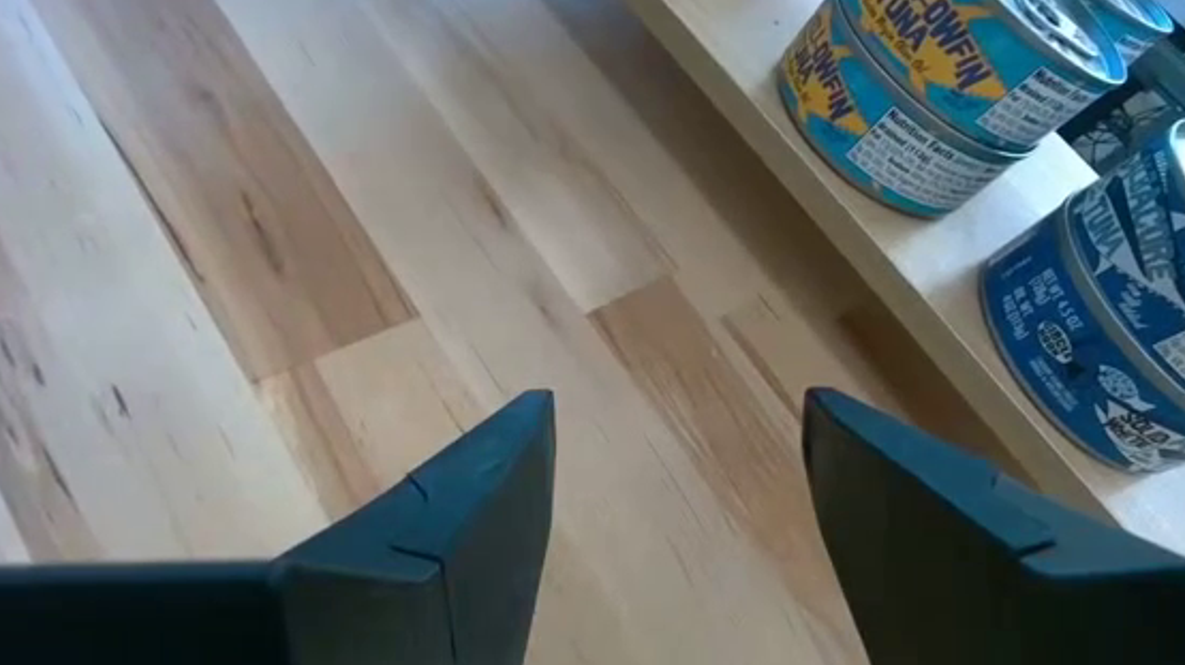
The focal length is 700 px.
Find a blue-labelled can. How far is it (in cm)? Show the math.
Location: (920, 167)
Edges: (789, 45), (967, 196)
Size in the image = sqrt((967 - 789)^2 + (196 - 45)^2) = 233 px
Physical size ≈ 7.6 cm
Depth = focal length * physical size / size in the image = 700 * 7.6 / 233 = 22.8 cm
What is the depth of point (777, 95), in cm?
23.7
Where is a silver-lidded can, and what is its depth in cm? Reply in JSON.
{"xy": [1134, 20], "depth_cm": 24.0}
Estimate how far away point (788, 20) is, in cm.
27.3
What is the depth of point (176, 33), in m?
0.20
